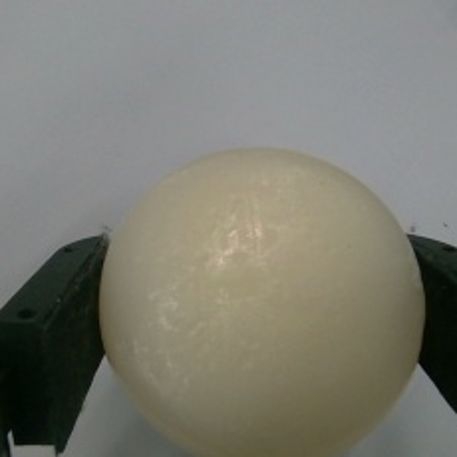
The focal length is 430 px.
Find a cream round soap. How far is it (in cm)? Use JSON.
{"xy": [263, 299], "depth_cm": 7.2}
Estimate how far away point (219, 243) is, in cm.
7.6
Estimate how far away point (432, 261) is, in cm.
8.5
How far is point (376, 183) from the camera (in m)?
0.159
